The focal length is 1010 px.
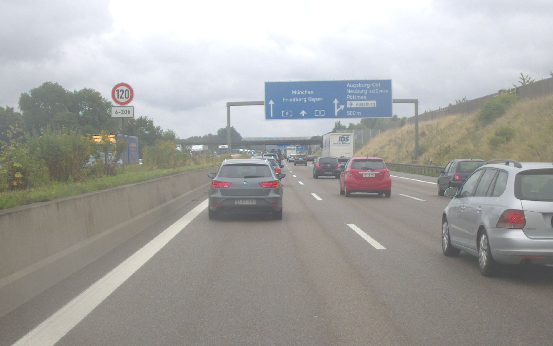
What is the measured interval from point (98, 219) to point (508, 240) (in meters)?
5.94

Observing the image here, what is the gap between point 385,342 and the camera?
8.32 m

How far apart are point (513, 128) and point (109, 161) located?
5825 centimetres

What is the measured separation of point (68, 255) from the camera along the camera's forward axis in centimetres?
1220

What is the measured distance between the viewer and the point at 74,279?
1206cm

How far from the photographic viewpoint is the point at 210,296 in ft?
35.4

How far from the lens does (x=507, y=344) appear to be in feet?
26.9

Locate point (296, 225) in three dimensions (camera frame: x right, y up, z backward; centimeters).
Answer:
(42, -111, -2172)

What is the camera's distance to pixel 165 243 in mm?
17116

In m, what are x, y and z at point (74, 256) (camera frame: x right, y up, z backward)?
(-2.47, -1.02, -12.36)

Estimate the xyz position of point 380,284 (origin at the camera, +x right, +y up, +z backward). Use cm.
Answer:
(124, -132, -1207)

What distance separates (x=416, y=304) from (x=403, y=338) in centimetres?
194

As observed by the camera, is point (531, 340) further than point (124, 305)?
No

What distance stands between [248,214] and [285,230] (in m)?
1.14

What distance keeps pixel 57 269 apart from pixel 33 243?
31.7 inches

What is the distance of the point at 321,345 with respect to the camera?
8.12 metres

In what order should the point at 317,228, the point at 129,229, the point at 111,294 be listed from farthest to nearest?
the point at 317,228, the point at 129,229, the point at 111,294

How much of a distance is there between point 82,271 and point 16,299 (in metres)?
3.16

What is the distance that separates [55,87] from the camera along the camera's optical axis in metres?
33.1

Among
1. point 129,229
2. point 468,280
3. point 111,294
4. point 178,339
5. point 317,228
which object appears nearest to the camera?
point 178,339

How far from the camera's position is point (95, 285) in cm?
1165

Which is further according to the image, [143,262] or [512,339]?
[143,262]

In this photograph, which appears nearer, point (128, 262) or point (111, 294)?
point (111, 294)
